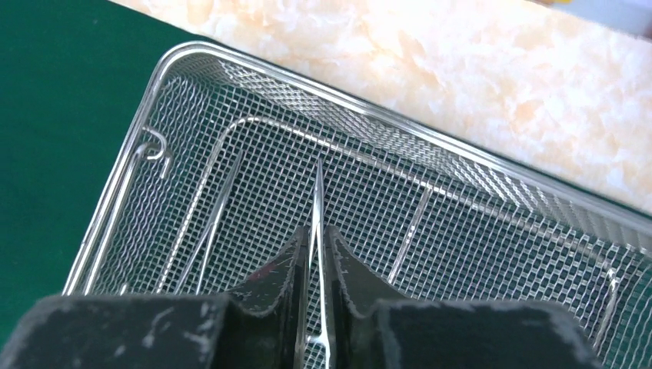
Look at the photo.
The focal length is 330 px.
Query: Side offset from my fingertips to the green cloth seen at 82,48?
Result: Left by 18.8 centimeters.
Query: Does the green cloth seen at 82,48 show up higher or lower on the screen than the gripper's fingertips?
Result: Higher.
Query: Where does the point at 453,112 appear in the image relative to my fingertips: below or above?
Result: Above.
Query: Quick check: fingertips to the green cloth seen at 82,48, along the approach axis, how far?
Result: Approximately 17.1 centimeters.
